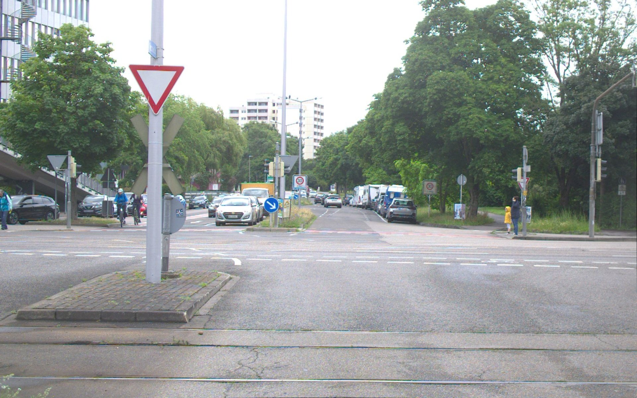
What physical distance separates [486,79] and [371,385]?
57.3 meters

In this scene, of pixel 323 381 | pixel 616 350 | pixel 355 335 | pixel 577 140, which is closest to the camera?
pixel 323 381

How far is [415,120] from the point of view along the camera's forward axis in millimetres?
67308

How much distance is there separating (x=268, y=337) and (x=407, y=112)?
55059 mm

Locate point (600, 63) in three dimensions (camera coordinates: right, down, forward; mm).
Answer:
(15382, -7082, 61673)

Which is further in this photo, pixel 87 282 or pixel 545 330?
pixel 87 282

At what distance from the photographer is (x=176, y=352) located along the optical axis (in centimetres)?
1101

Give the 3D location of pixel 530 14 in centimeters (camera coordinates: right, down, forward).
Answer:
(1246, -1041, 6600)

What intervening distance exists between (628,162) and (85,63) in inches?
1142

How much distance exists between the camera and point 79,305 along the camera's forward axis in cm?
1409

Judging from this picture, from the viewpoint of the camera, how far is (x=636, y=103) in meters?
59.9

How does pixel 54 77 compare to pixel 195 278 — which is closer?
pixel 195 278

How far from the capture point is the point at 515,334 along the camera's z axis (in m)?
13.1

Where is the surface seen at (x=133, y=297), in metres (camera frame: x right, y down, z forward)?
(-2.44, 1.35, 15.11)

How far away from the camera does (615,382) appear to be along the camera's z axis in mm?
9707

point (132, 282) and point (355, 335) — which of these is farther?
point (132, 282)

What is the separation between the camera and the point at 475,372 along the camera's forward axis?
10.1 meters

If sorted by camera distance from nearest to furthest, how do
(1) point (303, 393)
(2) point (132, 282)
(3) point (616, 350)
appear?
1. (1) point (303, 393)
2. (3) point (616, 350)
3. (2) point (132, 282)

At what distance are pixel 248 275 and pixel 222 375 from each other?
9511 mm

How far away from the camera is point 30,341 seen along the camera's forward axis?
38.6ft

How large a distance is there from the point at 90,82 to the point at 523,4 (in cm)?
3076

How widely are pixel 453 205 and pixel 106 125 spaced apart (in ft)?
114

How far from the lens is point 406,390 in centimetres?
929
